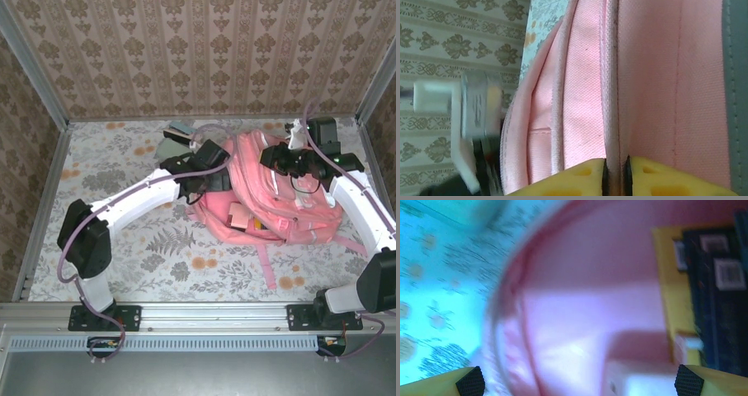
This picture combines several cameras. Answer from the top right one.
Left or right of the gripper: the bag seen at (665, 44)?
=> Right
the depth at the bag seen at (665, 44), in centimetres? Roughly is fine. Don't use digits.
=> Eleven centimetres
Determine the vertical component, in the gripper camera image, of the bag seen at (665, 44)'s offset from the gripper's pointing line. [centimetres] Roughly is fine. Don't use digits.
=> Four centimetres up
